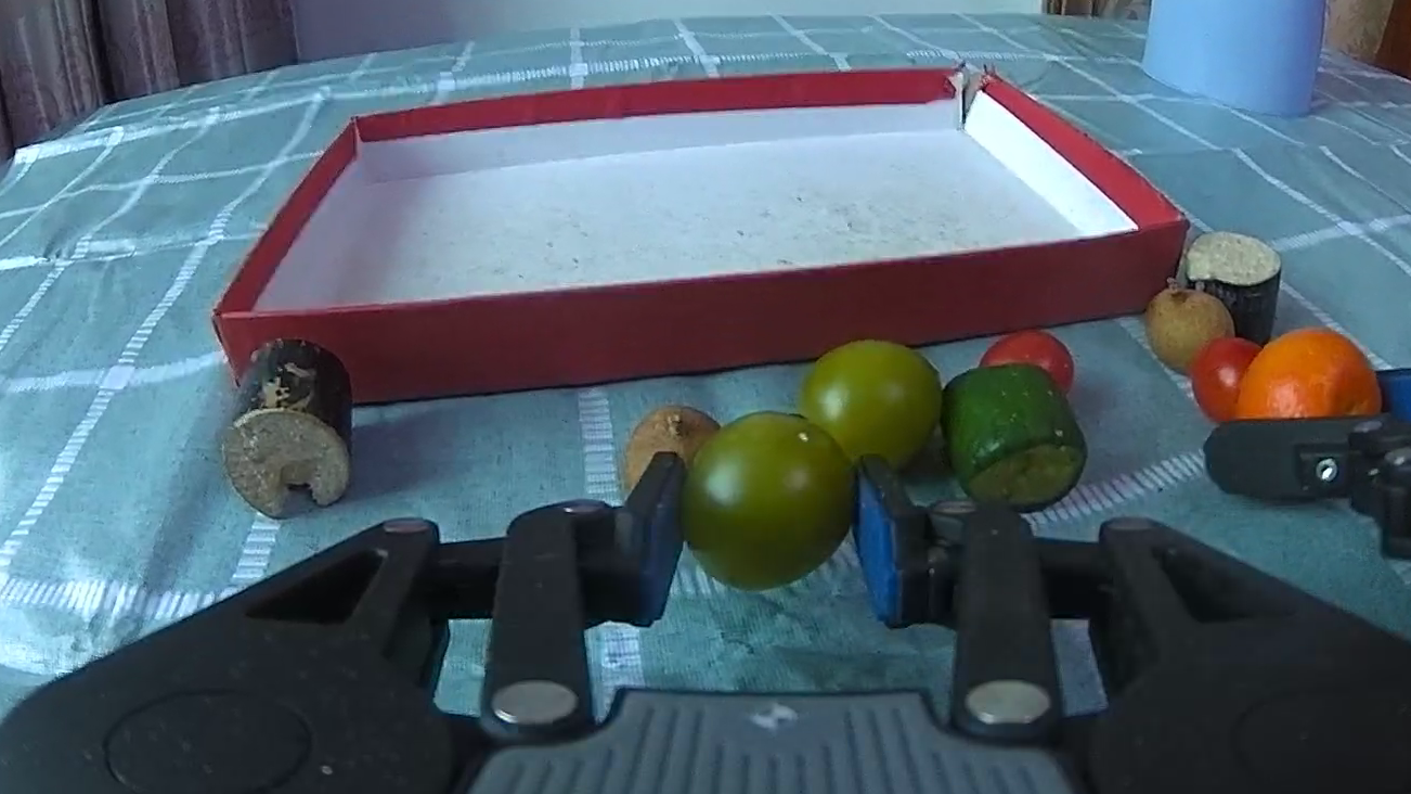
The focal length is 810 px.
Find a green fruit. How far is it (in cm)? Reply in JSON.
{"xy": [768, 496], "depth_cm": 12.9}
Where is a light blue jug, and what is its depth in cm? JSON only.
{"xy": [1238, 1], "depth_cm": 49.5}
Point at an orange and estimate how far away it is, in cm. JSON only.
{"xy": [1304, 373], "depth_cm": 17.5}
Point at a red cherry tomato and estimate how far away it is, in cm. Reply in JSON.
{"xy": [1039, 348], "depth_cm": 21.1}
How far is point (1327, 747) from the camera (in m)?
0.046
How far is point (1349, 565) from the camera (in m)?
0.153
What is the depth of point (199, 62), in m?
0.974
